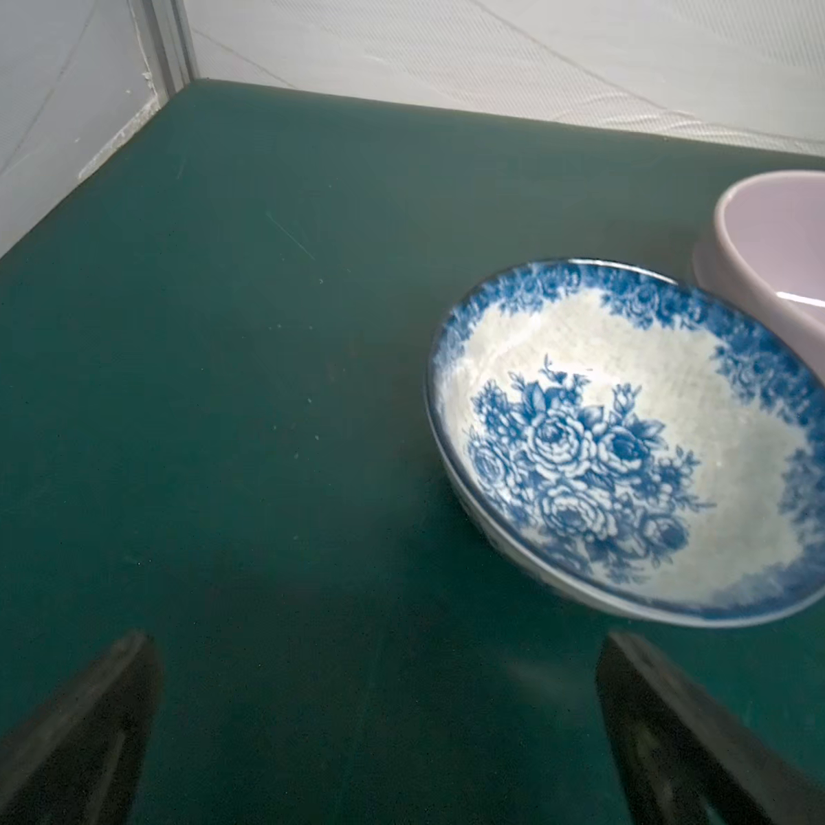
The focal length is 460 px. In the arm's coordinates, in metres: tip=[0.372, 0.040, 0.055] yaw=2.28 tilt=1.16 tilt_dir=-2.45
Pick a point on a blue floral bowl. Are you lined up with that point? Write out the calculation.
Blue floral bowl: at (647, 450)
Going straight down, the gripper lands at: (377, 702)
Error right in the image ≈ 0.095 m
Error up in the image ≈ 0.069 m
Image right, in the arm's axes = (cos(yaw), sin(yaw)) = (cos(2.28), sin(2.28)) = (-0.651, 0.759)
Image up, in the arm's axes = (-sin(yaw), cos(yaw)) = (-0.759, -0.651)
Move = error right * image right + error up * image up = 0.095 * (-0.651, 0.759) + 0.069 * (-0.759, -0.651) = (-0.114, 0.027) m
Target = tip + move = (0.372, 0.040) + (-0.114, 0.027) = (0.258, 0.067) m
Distance to move = sqrt((-0.114)^2 + 0.027^2) = 0.117 m
Lined up (within 0.02 m)? 0.117 >= 0.02, so no
